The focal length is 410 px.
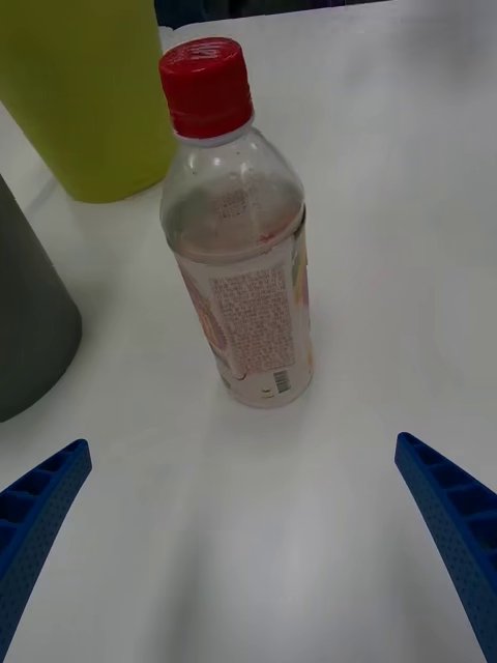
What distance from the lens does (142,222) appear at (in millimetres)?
438

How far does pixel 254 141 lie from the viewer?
0.160 m

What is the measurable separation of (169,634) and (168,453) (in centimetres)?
10.3

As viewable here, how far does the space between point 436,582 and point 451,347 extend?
153 millimetres

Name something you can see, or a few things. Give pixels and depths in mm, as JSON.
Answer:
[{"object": "plastic bottle", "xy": [241, 255], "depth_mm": 175}]

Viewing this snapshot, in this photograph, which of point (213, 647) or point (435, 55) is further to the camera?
point (435, 55)

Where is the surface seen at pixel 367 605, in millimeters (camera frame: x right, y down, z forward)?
(64, 145, 214)

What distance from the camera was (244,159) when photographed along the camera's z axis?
0.159 metres

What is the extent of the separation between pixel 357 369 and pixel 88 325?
0.235 meters

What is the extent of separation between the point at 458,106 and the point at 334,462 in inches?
17.70

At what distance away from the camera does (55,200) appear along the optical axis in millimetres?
492

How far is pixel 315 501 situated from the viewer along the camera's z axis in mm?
248

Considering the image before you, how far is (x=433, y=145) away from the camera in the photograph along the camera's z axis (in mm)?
434

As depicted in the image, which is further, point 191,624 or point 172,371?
point 172,371

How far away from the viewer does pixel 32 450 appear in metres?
0.301

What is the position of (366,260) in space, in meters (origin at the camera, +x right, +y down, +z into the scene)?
(0.104, -0.064, 0.354)

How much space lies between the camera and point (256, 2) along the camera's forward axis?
1264mm

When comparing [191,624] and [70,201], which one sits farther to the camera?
[70,201]
